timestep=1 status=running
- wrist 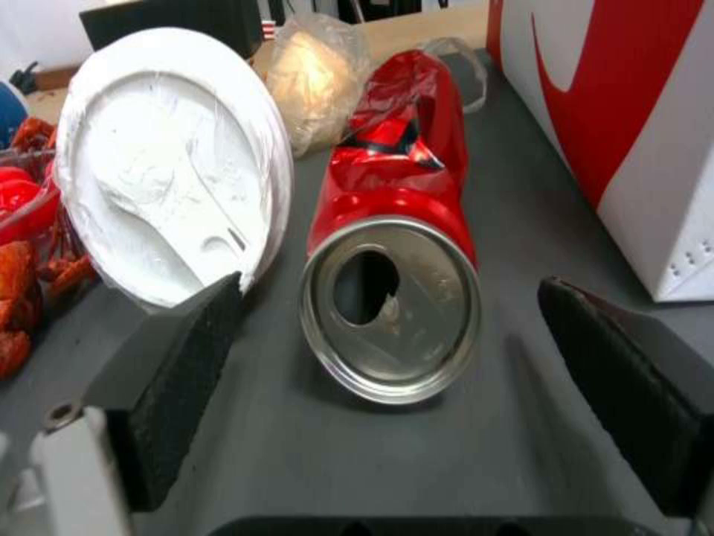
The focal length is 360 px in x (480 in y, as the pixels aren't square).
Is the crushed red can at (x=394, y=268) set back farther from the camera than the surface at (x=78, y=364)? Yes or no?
no
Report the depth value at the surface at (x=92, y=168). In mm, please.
Estimated at 128mm.
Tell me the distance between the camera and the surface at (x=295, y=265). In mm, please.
That's 186mm.
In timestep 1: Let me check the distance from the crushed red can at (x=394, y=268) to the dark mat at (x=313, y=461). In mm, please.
My estimate is 54mm.
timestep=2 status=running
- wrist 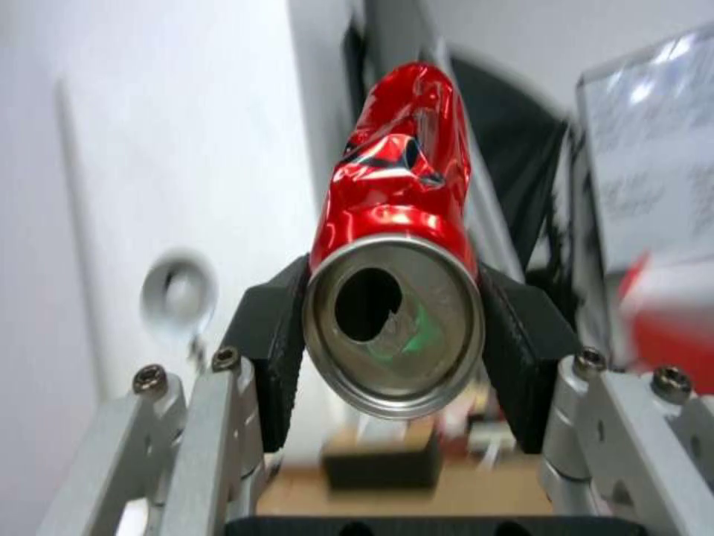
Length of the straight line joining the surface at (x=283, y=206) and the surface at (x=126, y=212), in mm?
The distance is about 620mm.
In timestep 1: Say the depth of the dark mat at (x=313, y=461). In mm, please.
It's roughly 115mm from the lens.
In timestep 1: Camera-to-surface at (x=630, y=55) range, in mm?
Close to 132mm.
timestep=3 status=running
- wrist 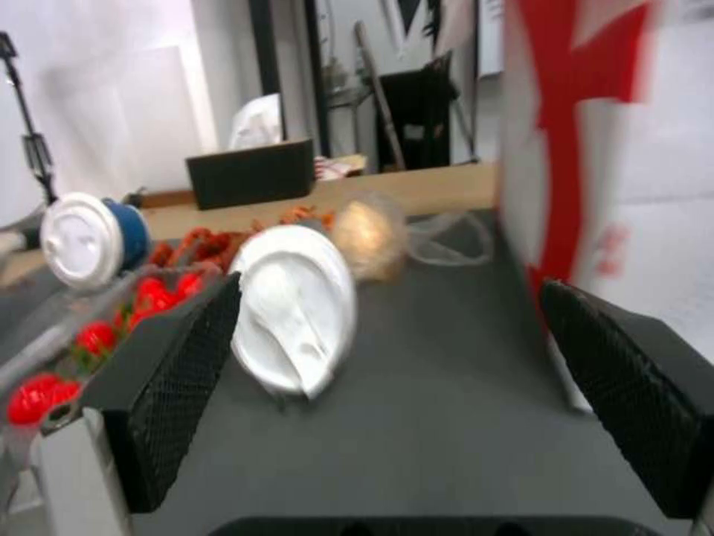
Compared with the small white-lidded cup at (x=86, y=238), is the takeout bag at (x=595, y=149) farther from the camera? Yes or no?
no
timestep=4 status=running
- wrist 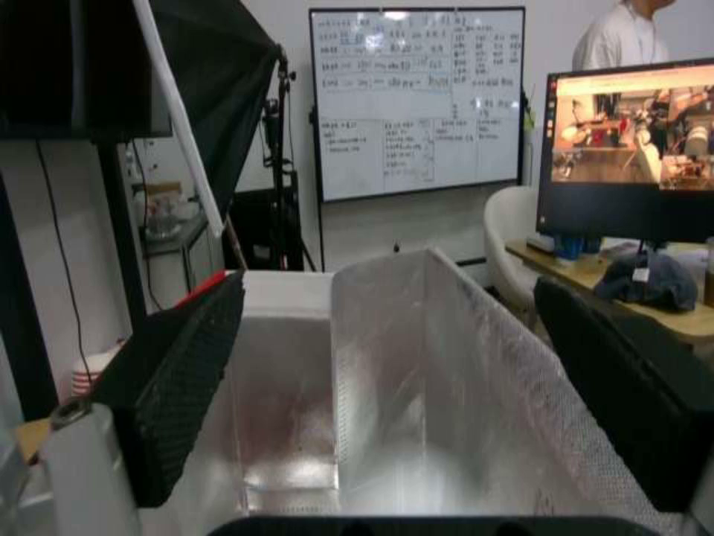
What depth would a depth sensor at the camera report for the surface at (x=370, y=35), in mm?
Depth: 2314mm.
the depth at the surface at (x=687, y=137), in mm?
It's 1025mm away.
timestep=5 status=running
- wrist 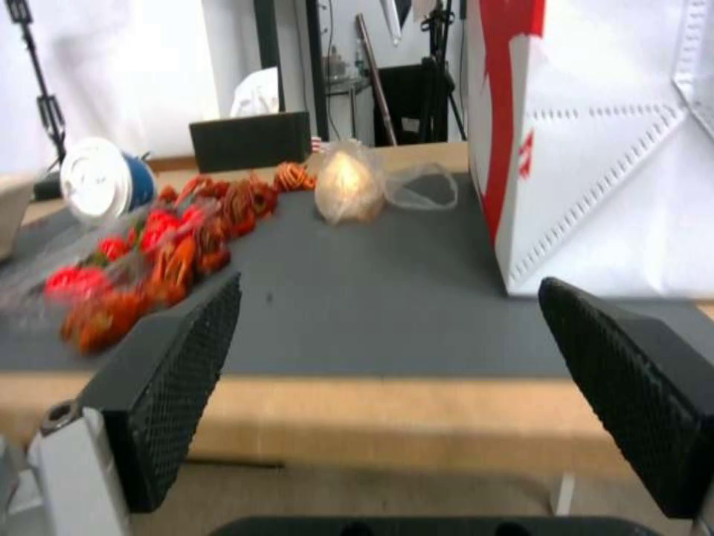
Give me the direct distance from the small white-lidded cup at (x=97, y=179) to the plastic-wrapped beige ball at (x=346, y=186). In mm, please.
I'd say 351mm.
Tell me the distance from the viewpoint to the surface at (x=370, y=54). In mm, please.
About 2658mm from the camera.
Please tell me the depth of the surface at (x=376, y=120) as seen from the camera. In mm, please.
Depth: 2920mm.
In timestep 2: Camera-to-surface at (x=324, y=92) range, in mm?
About 897mm.
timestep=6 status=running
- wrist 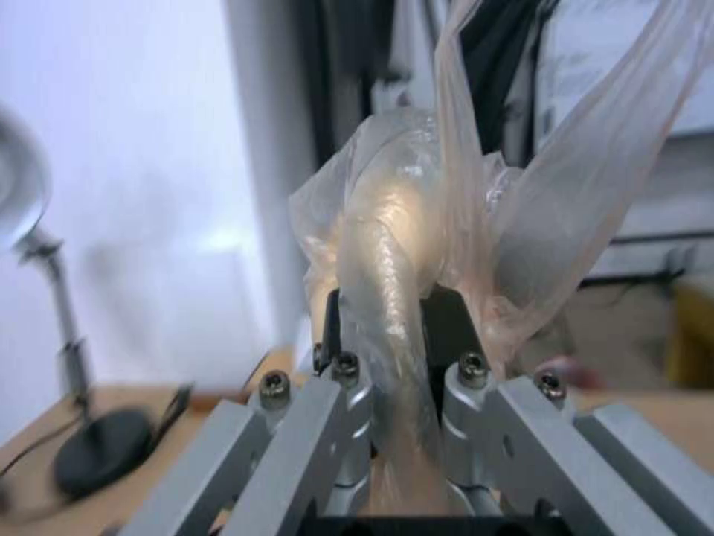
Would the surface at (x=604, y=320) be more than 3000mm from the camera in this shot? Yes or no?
no
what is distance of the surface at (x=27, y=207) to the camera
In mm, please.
Depth: 373mm.
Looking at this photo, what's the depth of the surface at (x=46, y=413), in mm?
The depth is 748mm.
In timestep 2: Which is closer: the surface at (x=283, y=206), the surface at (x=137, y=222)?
The surface at (x=283, y=206), I think.
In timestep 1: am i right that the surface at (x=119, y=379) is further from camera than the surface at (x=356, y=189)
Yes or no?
no
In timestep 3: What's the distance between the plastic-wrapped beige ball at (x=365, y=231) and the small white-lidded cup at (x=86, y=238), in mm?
About 349mm, straight-line.
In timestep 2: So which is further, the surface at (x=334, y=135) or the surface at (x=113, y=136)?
The surface at (x=113, y=136) is further away.
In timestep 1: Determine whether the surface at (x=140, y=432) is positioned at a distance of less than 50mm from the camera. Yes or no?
no
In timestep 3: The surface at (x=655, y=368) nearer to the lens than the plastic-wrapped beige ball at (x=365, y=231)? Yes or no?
yes
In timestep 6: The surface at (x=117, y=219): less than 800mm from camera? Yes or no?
yes
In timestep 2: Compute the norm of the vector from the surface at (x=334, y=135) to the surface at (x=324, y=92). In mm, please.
Straight line: 82mm.
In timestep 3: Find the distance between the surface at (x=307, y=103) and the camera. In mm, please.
1299mm from the camera.
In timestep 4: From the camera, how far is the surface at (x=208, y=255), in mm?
The depth is 2162mm.
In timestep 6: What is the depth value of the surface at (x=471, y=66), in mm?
The depth is 1033mm.
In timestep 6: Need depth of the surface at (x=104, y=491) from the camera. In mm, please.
Estimated at 558mm.
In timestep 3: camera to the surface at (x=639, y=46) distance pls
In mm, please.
Depth: 151mm.
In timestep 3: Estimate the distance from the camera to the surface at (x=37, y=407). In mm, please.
It's 251mm away.
